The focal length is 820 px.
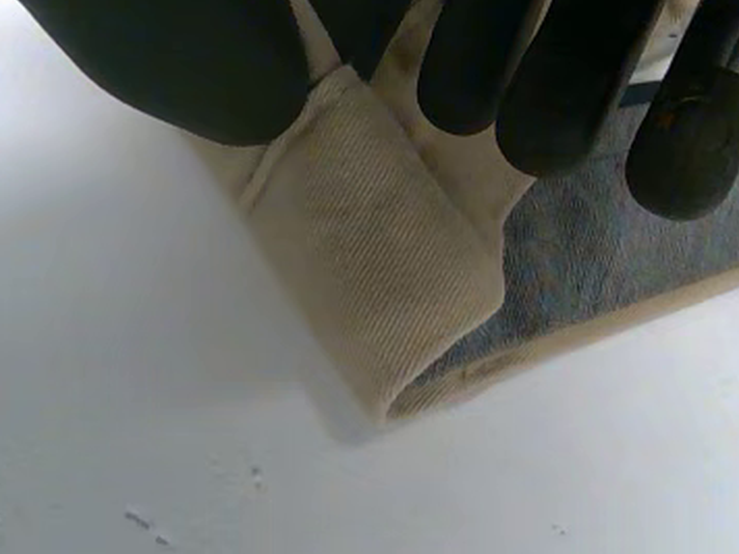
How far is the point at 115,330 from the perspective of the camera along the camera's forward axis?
12.2cm

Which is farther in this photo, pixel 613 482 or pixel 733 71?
pixel 613 482

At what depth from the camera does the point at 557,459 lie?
141 millimetres

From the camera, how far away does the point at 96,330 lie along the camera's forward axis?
0.121 metres

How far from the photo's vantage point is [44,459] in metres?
0.114

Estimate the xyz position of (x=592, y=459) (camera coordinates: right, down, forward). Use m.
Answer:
(0.039, 0.032, 0.144)

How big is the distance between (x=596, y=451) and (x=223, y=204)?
0.253 feet

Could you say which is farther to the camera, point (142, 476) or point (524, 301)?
point (524, 301)

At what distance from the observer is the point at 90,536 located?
0.372 feet

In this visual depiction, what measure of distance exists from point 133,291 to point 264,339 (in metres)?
0.021

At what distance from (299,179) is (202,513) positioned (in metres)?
0.051

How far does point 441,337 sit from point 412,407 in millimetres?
12

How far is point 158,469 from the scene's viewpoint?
0.119m

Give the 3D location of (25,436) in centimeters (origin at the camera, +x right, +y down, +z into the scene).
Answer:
(-4.5, 2.1, 11.4)

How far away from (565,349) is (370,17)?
0.069 meters

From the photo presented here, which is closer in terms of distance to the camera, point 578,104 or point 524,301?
point 578,104

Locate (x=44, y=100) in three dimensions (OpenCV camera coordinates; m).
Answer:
(-0.050, -0.027, 0.127)

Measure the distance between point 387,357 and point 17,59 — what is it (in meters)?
0.074

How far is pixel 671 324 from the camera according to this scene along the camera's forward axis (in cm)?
16.0

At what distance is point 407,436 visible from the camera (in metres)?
0.133

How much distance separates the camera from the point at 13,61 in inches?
4.99
